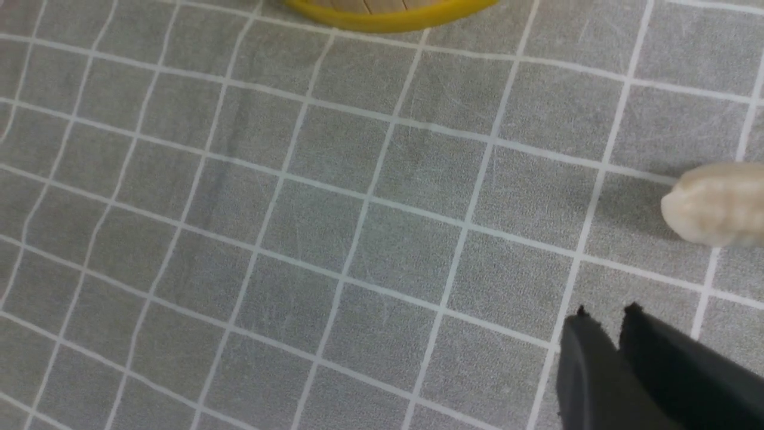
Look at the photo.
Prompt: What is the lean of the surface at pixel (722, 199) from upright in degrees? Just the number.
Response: 64

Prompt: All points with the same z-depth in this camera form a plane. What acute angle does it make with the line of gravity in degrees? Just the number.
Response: 70

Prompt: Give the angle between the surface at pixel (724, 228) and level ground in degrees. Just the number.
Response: 60

